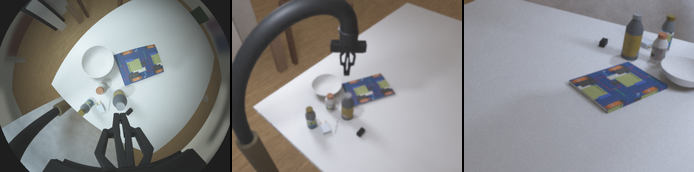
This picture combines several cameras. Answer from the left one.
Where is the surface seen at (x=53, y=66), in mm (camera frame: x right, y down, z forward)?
(-1254, -396, 1128)

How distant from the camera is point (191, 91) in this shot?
0.380m

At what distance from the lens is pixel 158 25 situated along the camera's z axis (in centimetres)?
31.8

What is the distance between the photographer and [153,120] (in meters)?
0.414

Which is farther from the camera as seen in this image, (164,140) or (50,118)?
(164,140)

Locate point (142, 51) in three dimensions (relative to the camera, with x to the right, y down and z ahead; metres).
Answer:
(0.141, -0.180, 0.342)

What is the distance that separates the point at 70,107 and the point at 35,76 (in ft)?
6.165

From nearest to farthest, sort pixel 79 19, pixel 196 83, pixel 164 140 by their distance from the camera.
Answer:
pixel 196 83 < pixel 164 140 < pixel 79 19

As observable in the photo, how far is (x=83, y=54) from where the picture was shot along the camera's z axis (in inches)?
12.58

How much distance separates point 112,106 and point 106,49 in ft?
0.966

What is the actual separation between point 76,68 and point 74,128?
51.6cm

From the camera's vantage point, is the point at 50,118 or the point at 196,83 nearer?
the point at 50,118

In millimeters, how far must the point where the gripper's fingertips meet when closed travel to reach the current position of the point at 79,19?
1585

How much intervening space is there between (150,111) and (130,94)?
17.0 cm

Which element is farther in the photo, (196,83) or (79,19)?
(79,19)

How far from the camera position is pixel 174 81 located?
372 mm

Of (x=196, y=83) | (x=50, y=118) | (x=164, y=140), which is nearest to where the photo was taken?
(x=50, y=118)

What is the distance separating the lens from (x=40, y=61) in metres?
1.107

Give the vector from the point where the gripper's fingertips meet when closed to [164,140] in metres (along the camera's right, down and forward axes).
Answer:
(0.442, 0.431, 0.307)

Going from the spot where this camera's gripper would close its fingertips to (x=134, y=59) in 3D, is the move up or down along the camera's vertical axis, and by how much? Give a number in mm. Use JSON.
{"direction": "up", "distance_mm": 193}

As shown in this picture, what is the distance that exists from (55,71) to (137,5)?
5.259 ft

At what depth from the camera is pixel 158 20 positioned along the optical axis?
308 millimetres

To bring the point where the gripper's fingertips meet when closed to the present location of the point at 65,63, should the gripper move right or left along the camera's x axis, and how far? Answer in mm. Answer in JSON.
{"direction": "left", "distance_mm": 303}

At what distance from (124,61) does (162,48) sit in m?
0.252

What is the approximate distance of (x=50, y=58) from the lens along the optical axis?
1.101 meters

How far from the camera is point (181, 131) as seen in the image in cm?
135.0

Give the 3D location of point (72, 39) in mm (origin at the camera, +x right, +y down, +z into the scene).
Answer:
(-784, -864, 1046)
